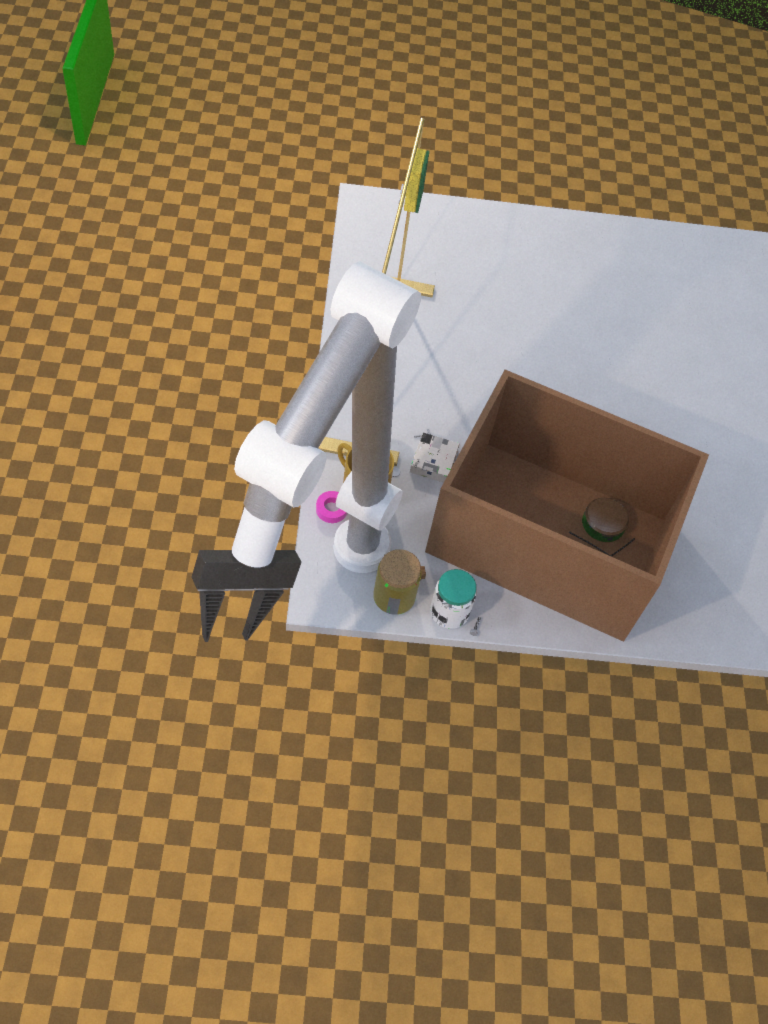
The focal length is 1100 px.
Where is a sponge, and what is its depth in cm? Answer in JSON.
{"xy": [416, 181], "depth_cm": 200.2}
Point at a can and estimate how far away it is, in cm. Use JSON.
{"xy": [605, 519], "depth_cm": 209.5}
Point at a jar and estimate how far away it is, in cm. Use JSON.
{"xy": [453, 598], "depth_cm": 189.9}
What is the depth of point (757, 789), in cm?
273.5
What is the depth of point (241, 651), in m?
2.80
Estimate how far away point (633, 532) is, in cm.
212.7
